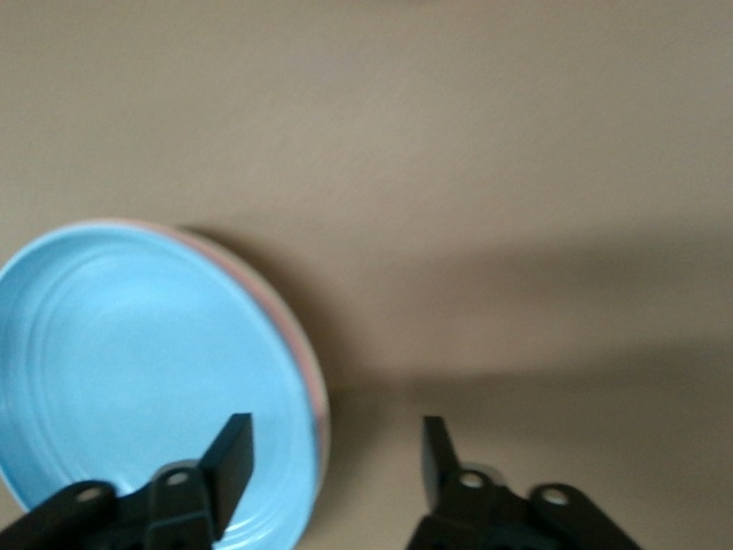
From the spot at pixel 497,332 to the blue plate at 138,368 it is twenty centimetres.
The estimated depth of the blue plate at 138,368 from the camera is twenty-five centimetres.
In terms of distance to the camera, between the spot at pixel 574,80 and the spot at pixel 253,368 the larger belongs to the spot at pixel 253,368.
